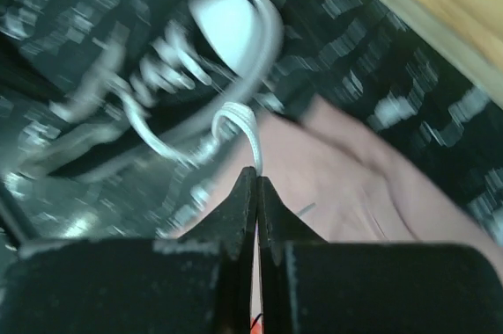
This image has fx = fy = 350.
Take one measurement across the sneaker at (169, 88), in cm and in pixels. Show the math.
Real span ≈ 21.8 cm
Opposite edges: (59, 136), (281, 41)
Span in the image = √((281 - 59)² + (136 - 41)²) = 241 px
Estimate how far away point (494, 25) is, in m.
0.256
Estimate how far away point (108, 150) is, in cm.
30.1
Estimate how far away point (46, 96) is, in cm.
20.7
